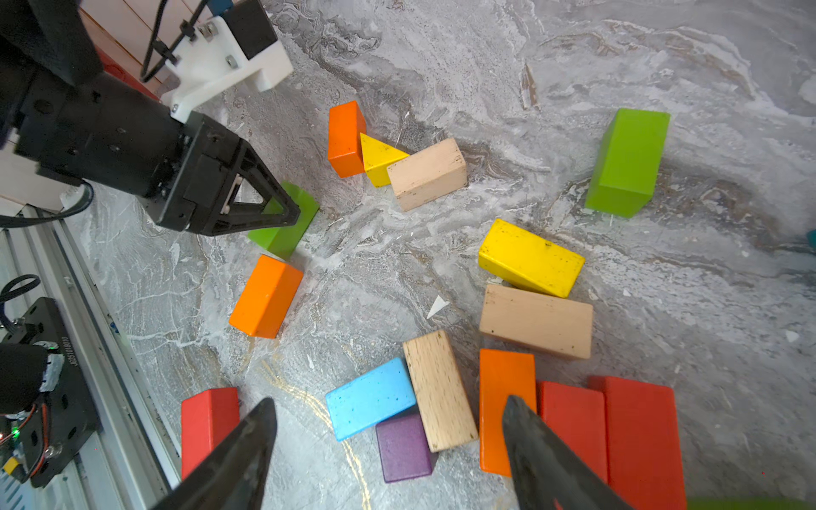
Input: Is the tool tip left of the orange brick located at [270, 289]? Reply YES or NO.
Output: NO
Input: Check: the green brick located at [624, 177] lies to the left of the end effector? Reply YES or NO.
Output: NO
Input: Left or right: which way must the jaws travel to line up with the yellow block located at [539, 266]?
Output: right
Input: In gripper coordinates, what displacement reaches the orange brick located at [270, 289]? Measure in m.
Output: 0.101 m left, 0.043 m down, 0.133 m forward
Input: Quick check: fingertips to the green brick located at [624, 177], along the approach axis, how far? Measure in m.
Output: 0.122 m
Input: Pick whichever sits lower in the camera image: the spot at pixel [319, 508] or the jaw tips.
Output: the spot at pixel [319, 508]
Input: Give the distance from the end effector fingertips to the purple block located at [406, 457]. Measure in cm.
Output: 9.7 cm
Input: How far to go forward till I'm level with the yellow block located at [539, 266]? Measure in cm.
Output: 9.7 cm
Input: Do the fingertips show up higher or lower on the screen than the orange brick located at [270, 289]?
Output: lower
